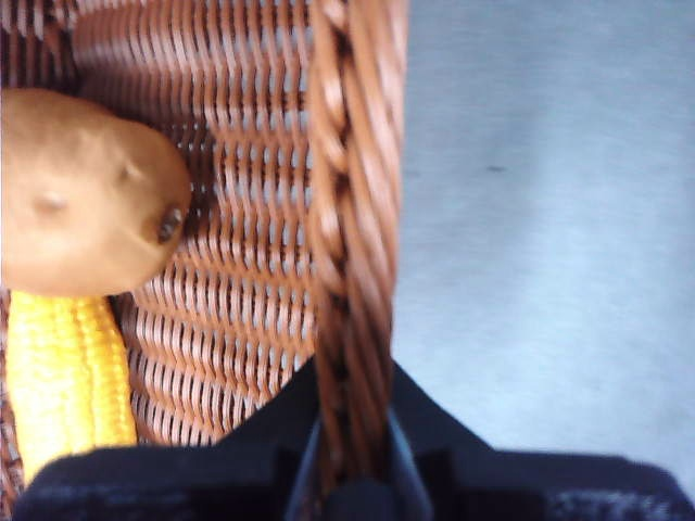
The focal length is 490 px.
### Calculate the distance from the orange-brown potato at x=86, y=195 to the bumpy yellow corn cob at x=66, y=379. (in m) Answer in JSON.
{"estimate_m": 0.081}

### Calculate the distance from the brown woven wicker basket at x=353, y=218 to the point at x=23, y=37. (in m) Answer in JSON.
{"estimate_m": 0.198}

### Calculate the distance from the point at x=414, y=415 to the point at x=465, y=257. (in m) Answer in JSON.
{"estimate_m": 0.180}

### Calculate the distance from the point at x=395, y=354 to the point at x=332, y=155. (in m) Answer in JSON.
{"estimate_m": 0.207}

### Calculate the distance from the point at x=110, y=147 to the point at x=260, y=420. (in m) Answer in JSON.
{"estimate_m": 0.110}

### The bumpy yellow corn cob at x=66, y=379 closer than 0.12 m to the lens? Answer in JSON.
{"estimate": false}

